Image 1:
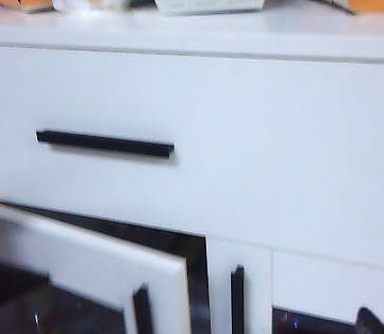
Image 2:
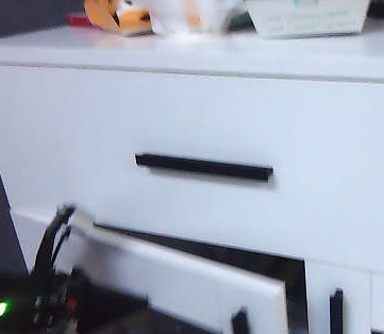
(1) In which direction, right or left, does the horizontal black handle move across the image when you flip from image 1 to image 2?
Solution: right
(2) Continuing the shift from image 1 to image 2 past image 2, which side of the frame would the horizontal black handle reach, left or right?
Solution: right
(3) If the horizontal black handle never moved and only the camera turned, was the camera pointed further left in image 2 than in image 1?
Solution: yes
